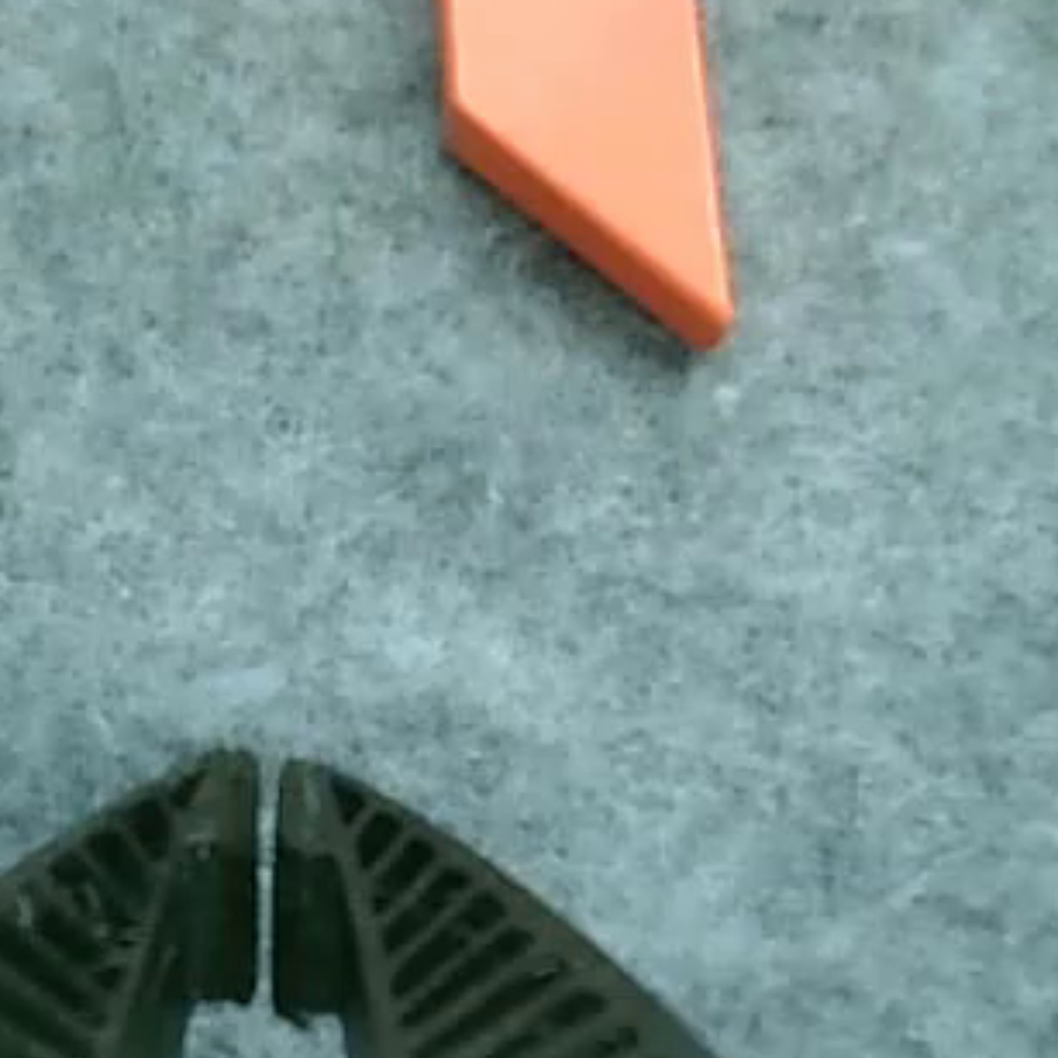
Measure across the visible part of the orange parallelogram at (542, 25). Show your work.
True size ≈ 2.6 cm
Endpoints: (440, 36), (701, 8)
Size in the image = √((701 - 440)² + (36 - 8)²) = 262 px
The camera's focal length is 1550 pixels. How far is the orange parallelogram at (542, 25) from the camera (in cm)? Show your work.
Distance from the camera = focal length · true size / size in the image = 1550 · 2.6 / 262 = 15.4 cm
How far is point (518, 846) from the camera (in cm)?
14.1
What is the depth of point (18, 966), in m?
0.102
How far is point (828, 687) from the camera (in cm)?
14.4
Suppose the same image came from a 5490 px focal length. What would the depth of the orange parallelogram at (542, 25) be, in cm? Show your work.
Distance from the camera = focal length · true size / size in the image = 5490 · 2.6 / 262 = 54.5 cm
